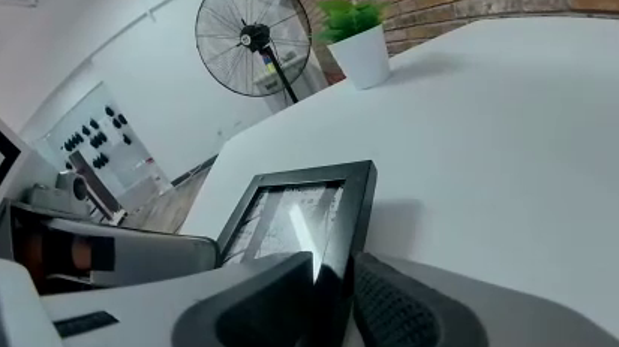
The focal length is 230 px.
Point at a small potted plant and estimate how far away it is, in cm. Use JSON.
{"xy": [352, 32], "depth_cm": 36.3}
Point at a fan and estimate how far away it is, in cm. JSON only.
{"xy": [246, 62], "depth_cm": 138.6}
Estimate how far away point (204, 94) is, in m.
2.691
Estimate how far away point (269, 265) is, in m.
0.088
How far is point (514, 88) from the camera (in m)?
0.207
